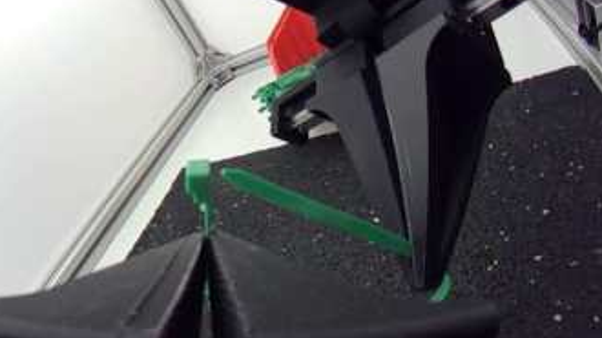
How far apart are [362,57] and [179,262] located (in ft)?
0.37

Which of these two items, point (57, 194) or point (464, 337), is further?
point (57, 194)

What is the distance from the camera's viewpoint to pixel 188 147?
28.59 inches

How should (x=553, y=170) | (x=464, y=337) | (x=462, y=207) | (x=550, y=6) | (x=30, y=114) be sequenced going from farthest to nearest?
(x=30, y=114) > (x=550, y=6) > (x=553, y=170) > (x=462, y=207) > (x=464, y=337)

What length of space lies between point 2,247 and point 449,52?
22.57 inches

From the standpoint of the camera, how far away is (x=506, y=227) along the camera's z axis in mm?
305

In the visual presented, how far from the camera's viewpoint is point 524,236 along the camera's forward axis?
289mm

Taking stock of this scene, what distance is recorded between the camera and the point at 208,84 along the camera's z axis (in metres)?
0.90

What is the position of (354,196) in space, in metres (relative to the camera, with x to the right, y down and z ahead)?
(0.055, 0.028, 0.418)

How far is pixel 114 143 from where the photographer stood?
0.67 meters

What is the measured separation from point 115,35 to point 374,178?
2.387ft

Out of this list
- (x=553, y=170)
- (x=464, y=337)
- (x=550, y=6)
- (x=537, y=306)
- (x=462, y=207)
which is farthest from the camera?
(x=550, y=6)

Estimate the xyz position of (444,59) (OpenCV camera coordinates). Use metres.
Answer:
(0.050, -0.035, 0.132)

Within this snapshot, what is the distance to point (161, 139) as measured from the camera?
72.2 centimetres

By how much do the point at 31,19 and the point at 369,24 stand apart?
62.8 centimetres

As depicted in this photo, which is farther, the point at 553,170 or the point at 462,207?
the point at 553,170

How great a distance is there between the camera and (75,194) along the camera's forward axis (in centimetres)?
58.1

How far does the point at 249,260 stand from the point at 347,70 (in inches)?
4.20

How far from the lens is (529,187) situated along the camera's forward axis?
12.62 inches

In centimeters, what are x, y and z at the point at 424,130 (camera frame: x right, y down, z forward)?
(4.0, -1.1, 12.8)

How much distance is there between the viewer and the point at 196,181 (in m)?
0.10

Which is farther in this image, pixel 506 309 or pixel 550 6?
pixel 550 6

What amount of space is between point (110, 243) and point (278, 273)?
22.84 inches
